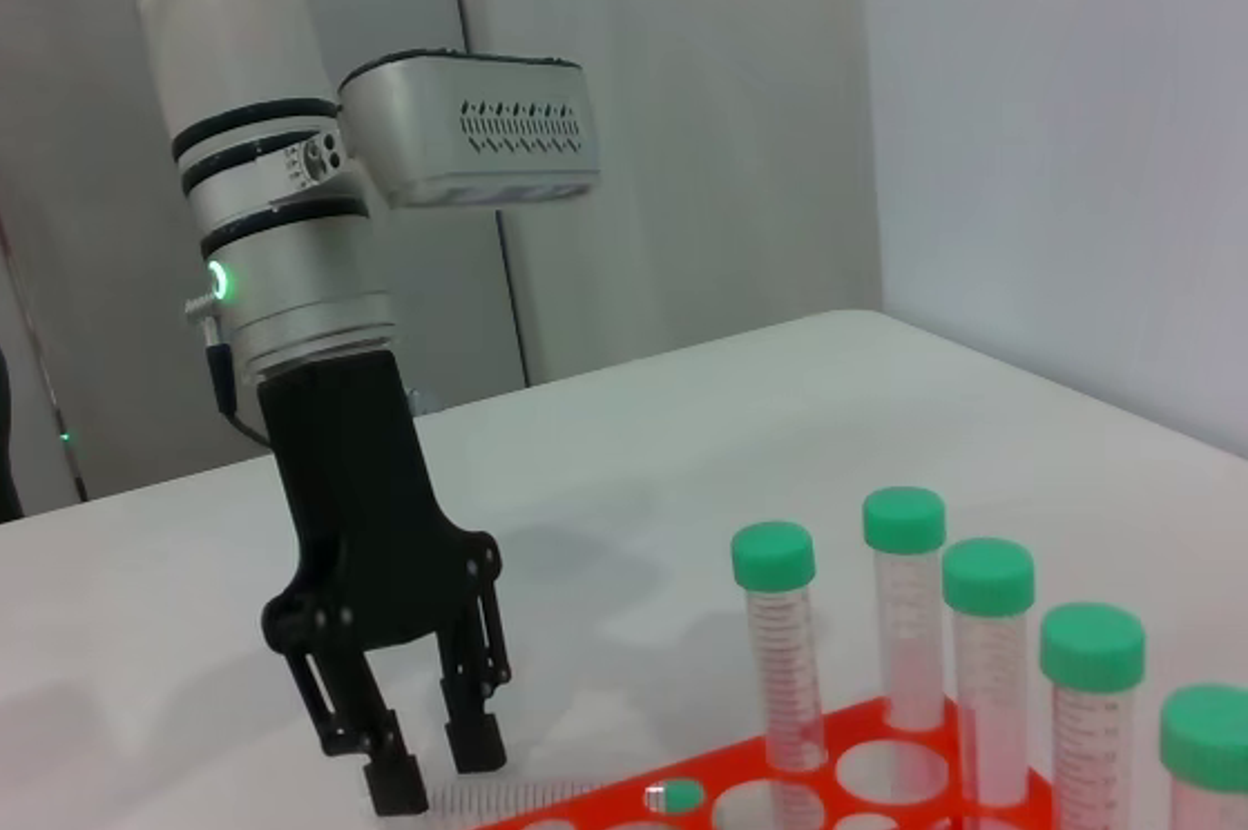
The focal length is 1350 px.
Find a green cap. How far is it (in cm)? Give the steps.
Pixel: (1206, 719)
Edge pixels: (1204, 686), (1204, 786)
Size in pixels = 786 - 686 = 100 px
Real size ≈ 2.0 cm
Distance = focal length × real size / size in pixels = 1350 × 2.0 / 100 = 27.0 cm
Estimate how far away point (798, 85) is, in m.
1.324
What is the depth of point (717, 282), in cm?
161.8
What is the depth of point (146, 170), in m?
2.252
